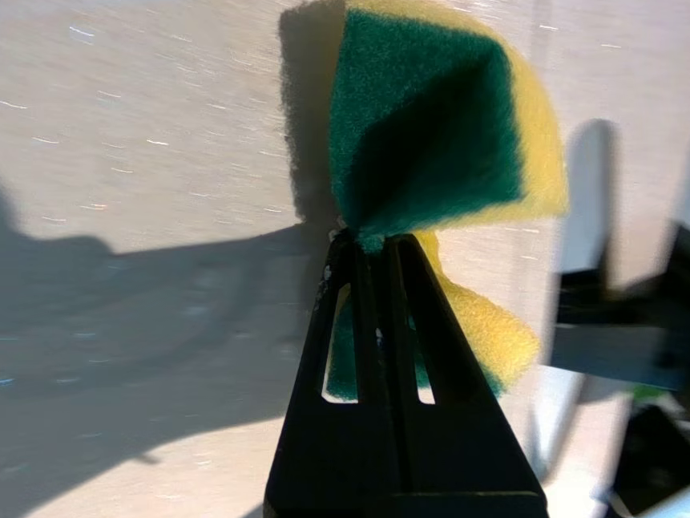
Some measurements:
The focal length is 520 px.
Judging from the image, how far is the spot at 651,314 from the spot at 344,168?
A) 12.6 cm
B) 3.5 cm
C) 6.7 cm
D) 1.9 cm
A
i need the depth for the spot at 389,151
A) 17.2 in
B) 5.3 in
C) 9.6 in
B
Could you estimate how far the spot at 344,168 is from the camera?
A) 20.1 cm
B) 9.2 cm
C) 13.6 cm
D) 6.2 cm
C
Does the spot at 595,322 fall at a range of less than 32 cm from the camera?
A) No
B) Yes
B
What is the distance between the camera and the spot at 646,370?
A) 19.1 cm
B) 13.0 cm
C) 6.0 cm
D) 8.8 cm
A
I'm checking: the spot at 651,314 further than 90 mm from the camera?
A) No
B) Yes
B
